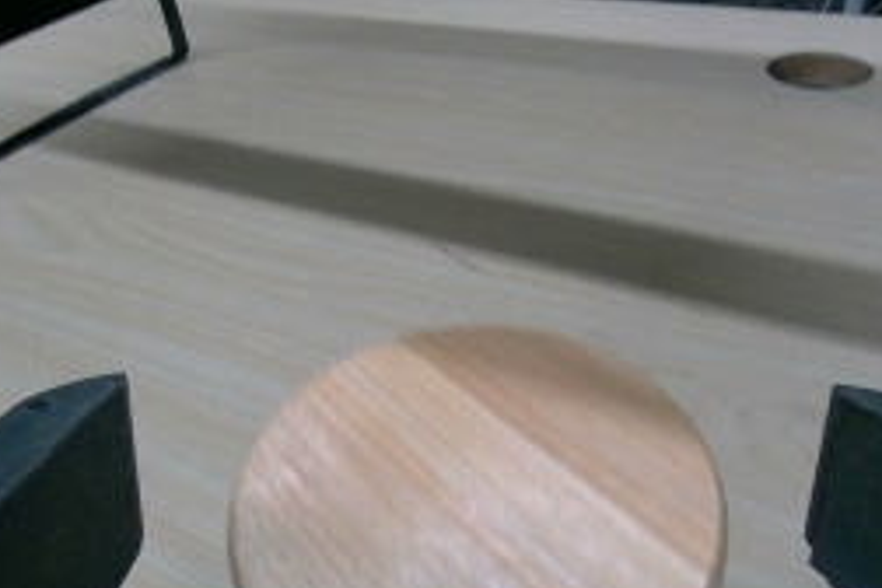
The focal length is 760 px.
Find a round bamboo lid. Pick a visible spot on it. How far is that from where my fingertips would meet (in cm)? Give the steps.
Where the fingertips would meet: pixel (464, 418), depth ≈ 11.2 cm
Round bamboo lid: pixel (481, 509), depth ≈ 10.1 cm
Ahead = object depth - fingertip depth = 10.1 - 11.2 = -1.1 cm
Right of the fingertips ≈ 0.1 cm
Down from the fingertips ≈ 1.1 cm
Straight-line distance = sqrt(ahead^2 + right^2 + down^2) = sqrt((-1.1)^2 + 0.1^2 + 1.1^2) = 1.6 cm
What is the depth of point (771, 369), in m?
0.233
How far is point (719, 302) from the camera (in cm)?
25.9
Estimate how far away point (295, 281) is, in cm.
29.6
